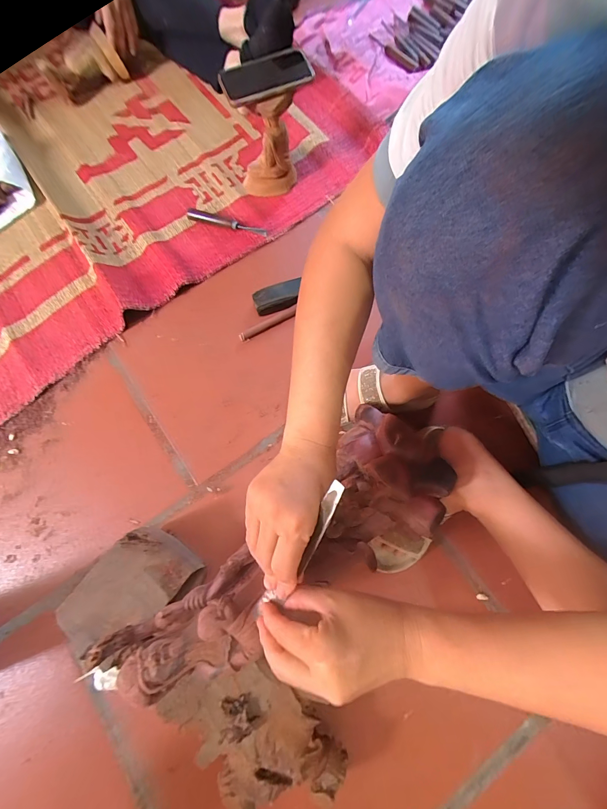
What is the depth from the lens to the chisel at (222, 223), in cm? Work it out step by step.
Edges: (186, 213), (267, 232)
True size across the view: about 17.3 cm
Size in pixels = sqrt((267 - 186)^2 + (232 - 213)^2) = 83 px
Focal length: about 320 px
Depth = focal length * true size / size in pixels = 320 * 17.3 / 83 = 66.7 cm
